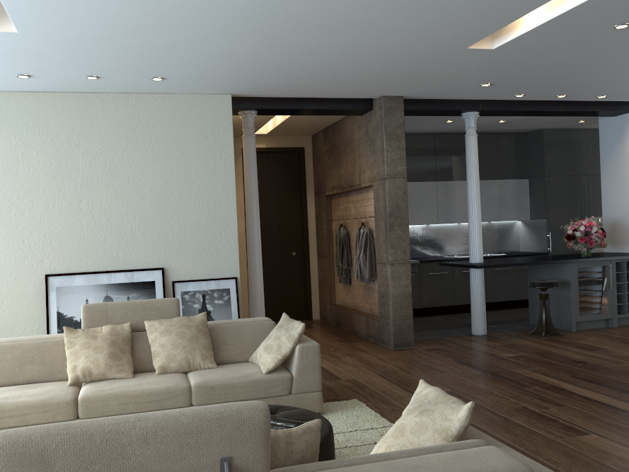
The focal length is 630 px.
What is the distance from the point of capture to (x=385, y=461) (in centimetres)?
205

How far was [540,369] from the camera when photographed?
617 cm

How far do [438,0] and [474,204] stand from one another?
4226mm

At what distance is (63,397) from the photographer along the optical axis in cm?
434

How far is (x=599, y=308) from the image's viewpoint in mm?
8307

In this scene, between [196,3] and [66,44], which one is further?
[66,44]

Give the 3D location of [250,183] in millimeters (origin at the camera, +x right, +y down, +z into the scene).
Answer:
(-749, -614, 7355)

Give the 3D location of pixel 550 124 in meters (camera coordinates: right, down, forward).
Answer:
(3.81, -1.80, 10.25)

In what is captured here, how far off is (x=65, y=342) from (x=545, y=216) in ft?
27.5

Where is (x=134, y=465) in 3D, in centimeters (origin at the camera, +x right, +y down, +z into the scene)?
(-52, 66, 178)

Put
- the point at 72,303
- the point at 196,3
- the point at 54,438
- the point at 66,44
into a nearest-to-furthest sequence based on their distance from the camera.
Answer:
the point at 54,438, the point at 196,3, the point at 66,44, the point at 72,303

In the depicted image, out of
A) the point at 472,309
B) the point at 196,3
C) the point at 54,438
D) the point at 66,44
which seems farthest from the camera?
the point at 472,309

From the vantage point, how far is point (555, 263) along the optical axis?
317 inches

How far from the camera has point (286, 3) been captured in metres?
4.24

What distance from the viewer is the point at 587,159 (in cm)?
1091

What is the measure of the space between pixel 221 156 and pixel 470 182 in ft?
11.0

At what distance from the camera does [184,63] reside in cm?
556

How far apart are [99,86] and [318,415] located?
4.20m

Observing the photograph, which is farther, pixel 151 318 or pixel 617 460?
pixel 151 318

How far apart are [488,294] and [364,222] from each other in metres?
3.24

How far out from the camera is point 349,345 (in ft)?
25.7

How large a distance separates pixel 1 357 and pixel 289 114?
4.38 m

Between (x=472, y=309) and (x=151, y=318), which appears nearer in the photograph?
(x=151, y=318)
